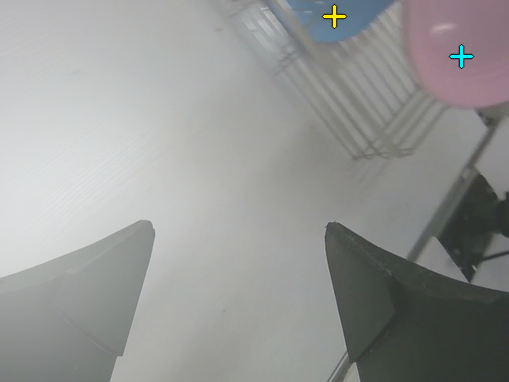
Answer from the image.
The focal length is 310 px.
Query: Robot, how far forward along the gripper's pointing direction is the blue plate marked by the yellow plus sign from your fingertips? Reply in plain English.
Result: 0.417 m along the approach axis.
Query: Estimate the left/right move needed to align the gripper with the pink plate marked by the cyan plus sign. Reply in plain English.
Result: Roughly 0.166 m to the right for the pink plate marked by the cyan plus sign.
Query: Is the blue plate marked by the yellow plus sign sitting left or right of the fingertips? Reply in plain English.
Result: Looks like right.
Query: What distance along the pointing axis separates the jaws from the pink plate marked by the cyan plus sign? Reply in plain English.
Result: Looks like 0.149 m.
